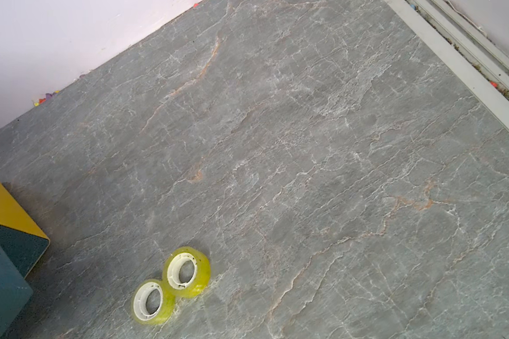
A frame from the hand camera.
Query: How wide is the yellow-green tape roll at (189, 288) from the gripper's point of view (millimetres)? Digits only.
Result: 51
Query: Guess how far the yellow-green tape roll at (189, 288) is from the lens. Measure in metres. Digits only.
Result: 0.30
